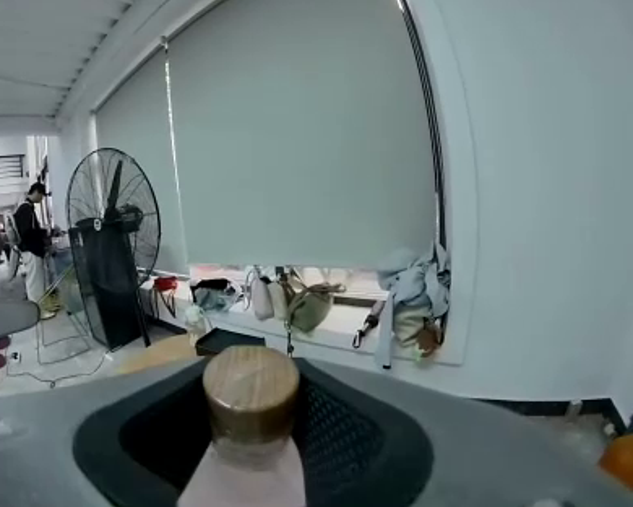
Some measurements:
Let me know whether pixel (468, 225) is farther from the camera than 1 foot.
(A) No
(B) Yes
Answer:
B
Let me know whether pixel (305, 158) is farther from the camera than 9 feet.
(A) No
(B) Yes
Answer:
A
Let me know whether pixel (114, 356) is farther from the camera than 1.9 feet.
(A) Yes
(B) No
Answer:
A
